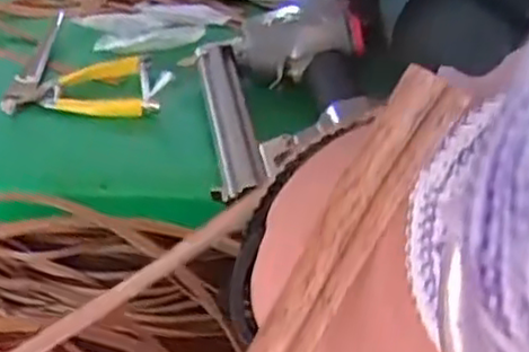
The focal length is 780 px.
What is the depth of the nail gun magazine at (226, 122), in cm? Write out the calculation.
Edge pixels: (215, 43), (243, 192)
Actual size ≈ 11.4 cm
Size in pixels = sqrt((243 - 215)^2 + (192 - 43)^2) = 152 px
Distance from the camera = focal length * actual size / size in pixels = 780 * 11.4 / 152 = 58.5 cm
